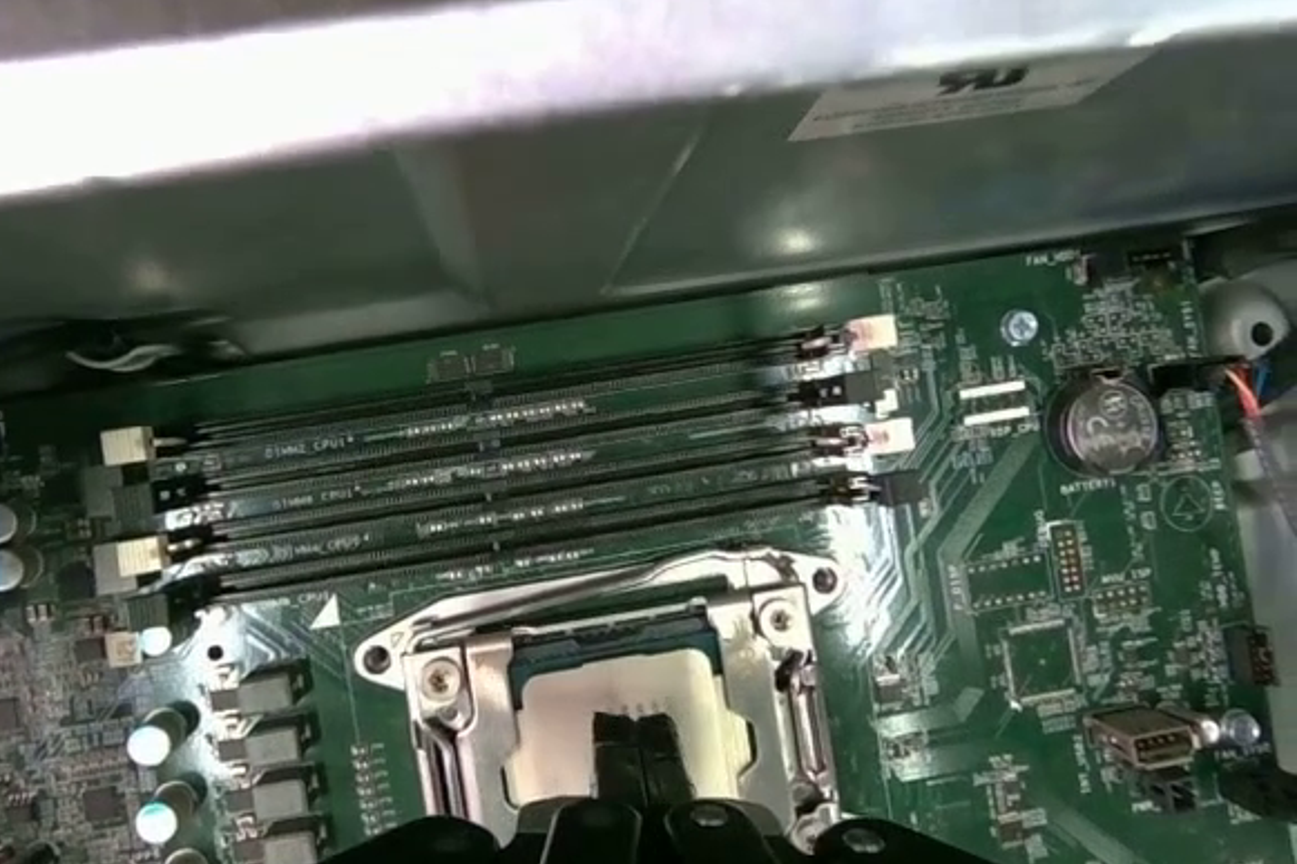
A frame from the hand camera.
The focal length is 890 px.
> the depth at the coin battery (centimeters)? Tell me briefly.
Roughly 18.7 centimeters from the viewpoint.
> Looking at the picture, what's the actual width of the coin battery (centimeters)? Tell me briefly.
Looks like 2.3 centimeters.
